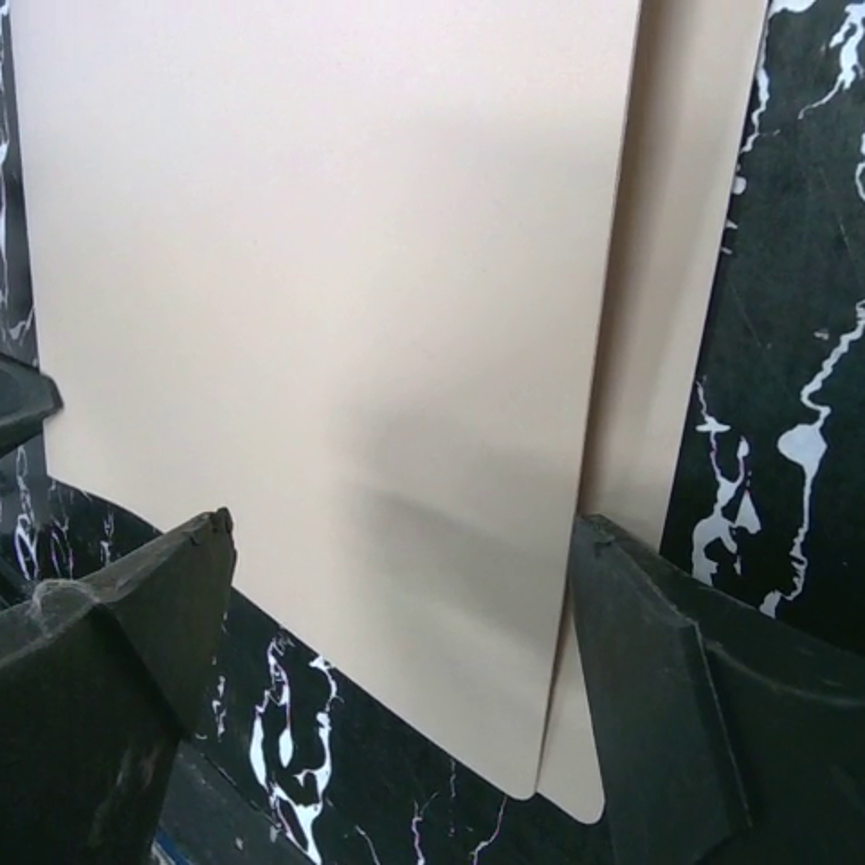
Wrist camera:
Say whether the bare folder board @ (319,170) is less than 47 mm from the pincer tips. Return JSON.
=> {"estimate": false}
